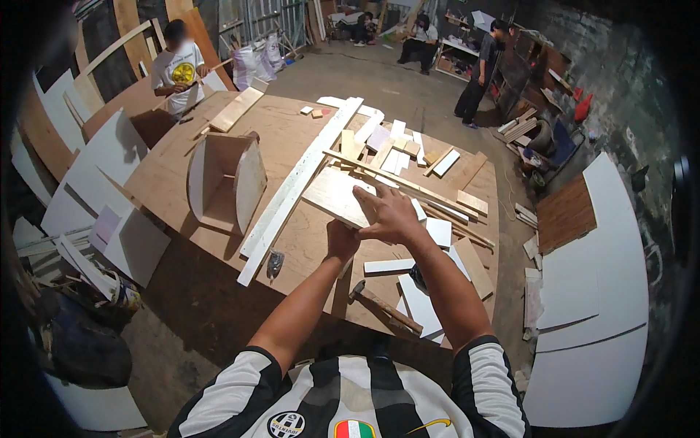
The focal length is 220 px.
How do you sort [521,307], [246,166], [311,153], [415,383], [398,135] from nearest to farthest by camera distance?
1. [415,383]
2. [246,166]
3. [311,153]
4. [398,135]
5. [521,307]

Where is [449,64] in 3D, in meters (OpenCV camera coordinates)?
(2.060, -2.954, 3.474)

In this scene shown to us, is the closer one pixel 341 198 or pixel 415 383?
pixel 415 383

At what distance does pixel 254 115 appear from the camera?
1355mm

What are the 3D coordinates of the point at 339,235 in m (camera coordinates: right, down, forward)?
(-0.017, 0.056, 0.503)

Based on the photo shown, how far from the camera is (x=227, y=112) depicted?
4.183ft

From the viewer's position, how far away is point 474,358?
256 millimetres

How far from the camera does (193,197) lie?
0.836 metres

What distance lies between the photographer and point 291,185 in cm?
105.2

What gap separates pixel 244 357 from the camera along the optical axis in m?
0.282

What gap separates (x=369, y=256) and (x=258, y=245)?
1.552ft

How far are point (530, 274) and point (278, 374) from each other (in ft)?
7.859

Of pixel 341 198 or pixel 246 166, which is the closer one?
pixel 341 198

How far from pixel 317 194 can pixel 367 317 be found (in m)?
0.543

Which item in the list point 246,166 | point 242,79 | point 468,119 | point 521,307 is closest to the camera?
point 246,166

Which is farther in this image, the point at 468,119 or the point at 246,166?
the point at 468,119

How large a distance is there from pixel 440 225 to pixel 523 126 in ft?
10.035

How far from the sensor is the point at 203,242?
0.885 metres

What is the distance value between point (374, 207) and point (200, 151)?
0.824m

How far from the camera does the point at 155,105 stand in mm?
1207

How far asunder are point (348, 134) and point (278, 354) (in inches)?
44.04

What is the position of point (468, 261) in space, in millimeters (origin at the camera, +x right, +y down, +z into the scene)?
(551, 230, 900)

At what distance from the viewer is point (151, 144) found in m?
1.405
